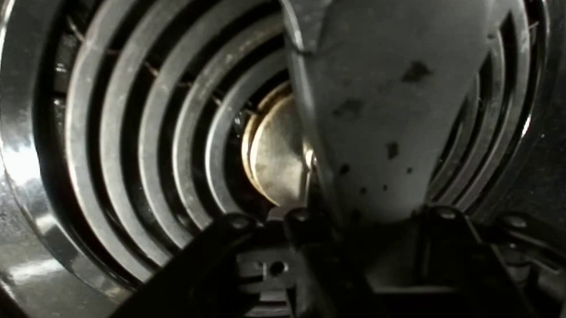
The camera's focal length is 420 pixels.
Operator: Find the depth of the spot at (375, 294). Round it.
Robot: 3in, roughly.
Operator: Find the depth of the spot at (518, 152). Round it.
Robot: 8in, roughly.
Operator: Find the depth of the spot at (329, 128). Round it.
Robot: 4in, roughly.
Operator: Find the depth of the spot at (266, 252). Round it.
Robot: 5in, roughly.
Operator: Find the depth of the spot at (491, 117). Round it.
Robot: 7in, roughly.
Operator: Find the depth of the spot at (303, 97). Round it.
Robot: 4in, roughly.
